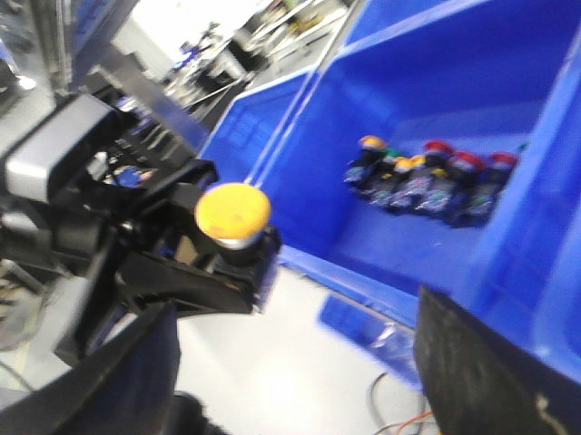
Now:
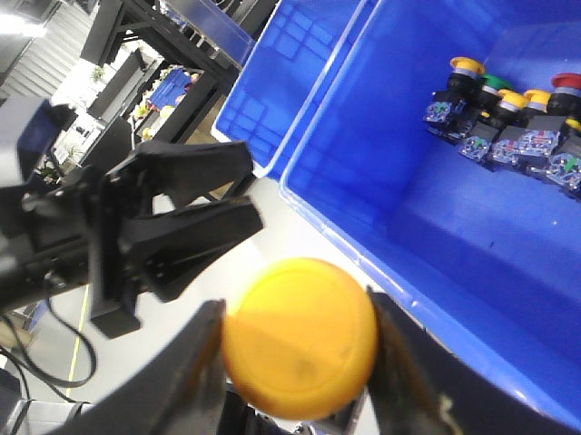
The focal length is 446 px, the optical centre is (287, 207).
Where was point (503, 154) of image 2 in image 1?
[401, 199]
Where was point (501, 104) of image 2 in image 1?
[398, 167]
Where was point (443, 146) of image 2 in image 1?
[362, 202]
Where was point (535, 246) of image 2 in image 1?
[426, 261]
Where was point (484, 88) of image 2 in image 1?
[386, 158]
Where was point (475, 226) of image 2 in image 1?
[386, 255]
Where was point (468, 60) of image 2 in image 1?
[373, 137]
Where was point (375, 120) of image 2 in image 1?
[309, 182]
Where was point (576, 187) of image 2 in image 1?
[442, 210]
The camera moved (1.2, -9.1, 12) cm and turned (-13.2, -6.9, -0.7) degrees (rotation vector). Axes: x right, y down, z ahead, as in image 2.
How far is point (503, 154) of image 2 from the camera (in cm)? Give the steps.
In image 1: (401, 199)
Lens distortion: small
Corrected for the turn = (401, 199) rotated by (13.2, 6.9, 0.7) degrees = (466, 93)
Disparity in y = 93 − 154 = -61 px
Pixels from centre = 93 − 207 = -114 px
Depth = (focal length × move down − pixels from centre × move ahead) / disparity = (446 × (-9.1) − (-114) × 12) / (-61) = (-4058.6 − (-1368)) / (-61) = -2690.6 / (-61) = 44.1 cm
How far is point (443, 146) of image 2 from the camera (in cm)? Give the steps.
In image 1: (362, 202)
Lens distortion: small
Corrected for the turn = (362, 202) rotated by (13.2, 6.9, 0.7) degrees = (423, 97)
Disparity in y = 97 − 146 = -49 px
Pixels from centre = 97 − 207 = -110 px
Depth = (focal length × move down − pixels from centre × move ahead) / disparity = (446 × (-9.1) − (-110) × 12) / (-49) = (-4058.6 − (-1320)) / (-49) = -2738.6 / (-49) = 55.9 cm
